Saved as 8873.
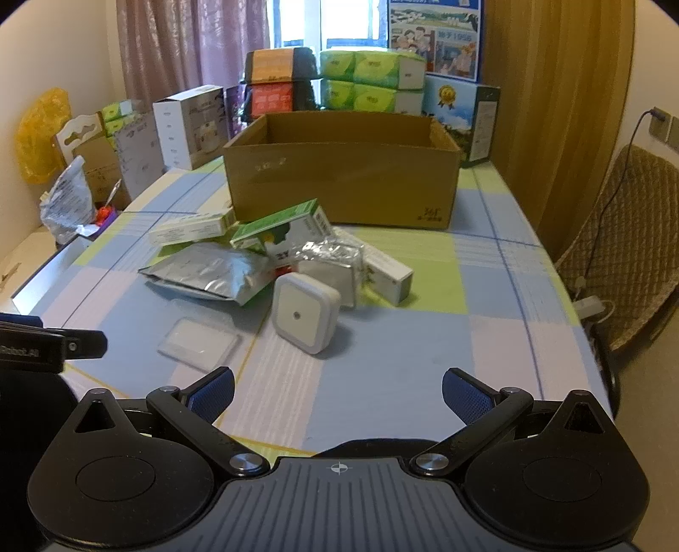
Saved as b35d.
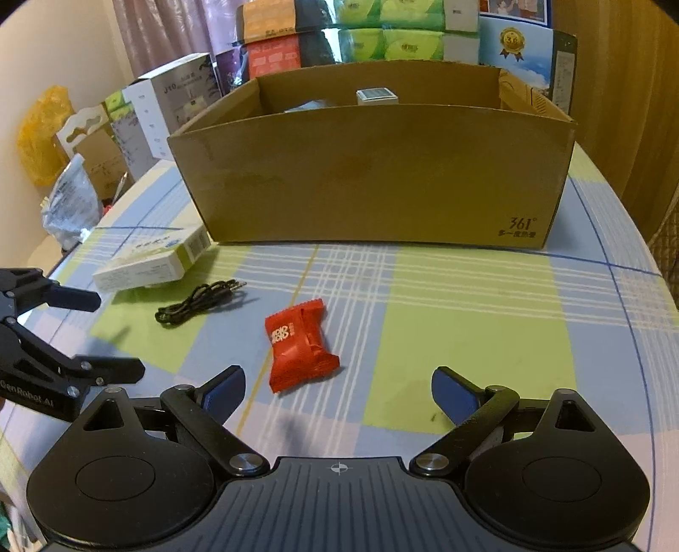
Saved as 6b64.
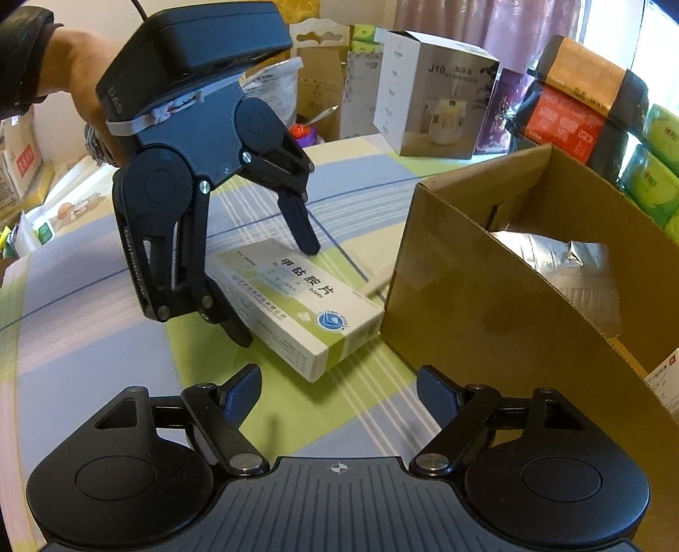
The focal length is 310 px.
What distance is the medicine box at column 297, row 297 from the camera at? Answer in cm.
20.2 cm
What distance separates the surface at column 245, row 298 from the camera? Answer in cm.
19.6 cm
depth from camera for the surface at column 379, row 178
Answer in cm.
37.9 cm
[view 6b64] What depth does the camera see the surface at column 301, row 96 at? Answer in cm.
102.0 cm
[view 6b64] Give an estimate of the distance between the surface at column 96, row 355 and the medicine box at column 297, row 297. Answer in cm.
17.1 cm
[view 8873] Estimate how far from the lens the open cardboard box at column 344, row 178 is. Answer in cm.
42.1 cm
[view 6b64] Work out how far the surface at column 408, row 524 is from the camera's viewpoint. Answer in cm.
4.0 cm
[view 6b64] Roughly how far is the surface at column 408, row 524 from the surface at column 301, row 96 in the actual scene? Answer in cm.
125.2 cm
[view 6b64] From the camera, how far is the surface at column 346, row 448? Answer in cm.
17.9 cm
